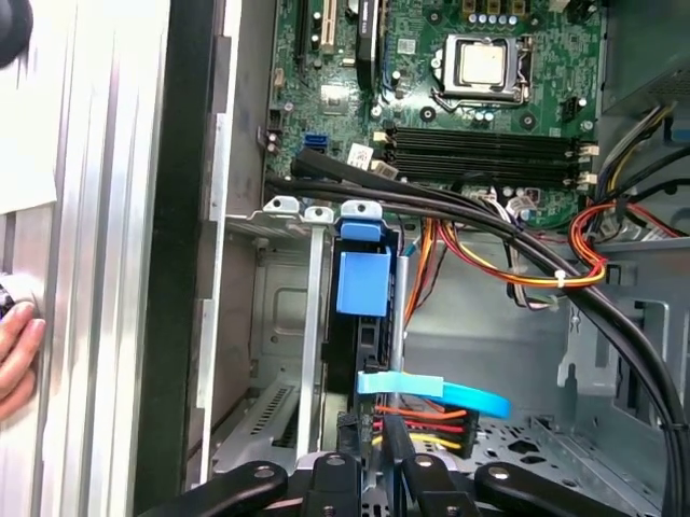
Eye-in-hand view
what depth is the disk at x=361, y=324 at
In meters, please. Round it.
0.18 m
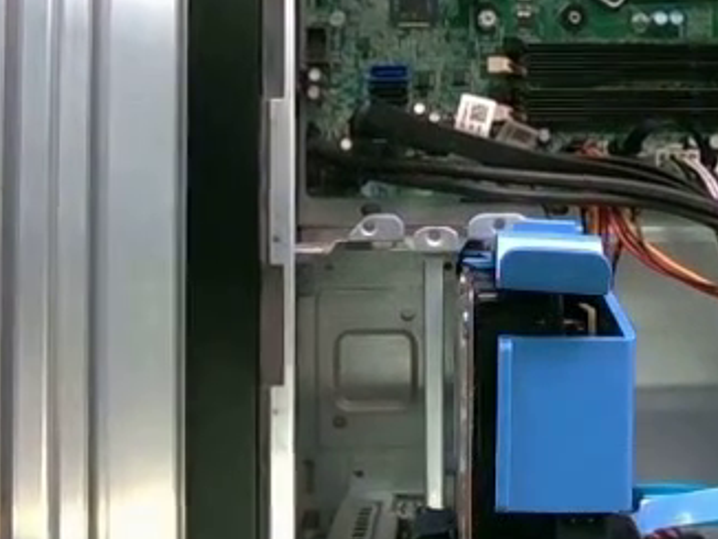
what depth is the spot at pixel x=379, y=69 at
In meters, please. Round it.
0.37 m
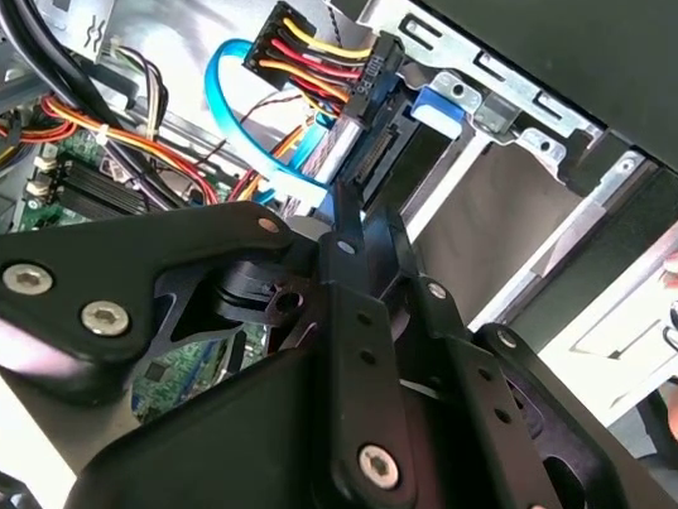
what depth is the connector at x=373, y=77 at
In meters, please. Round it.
0.14 m
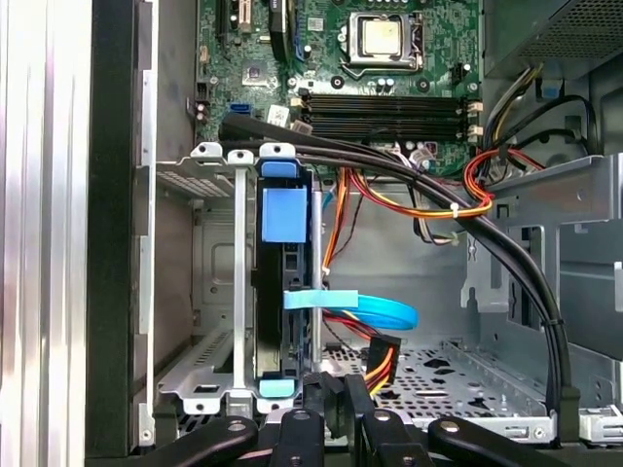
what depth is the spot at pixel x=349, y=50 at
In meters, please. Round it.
0.33 m
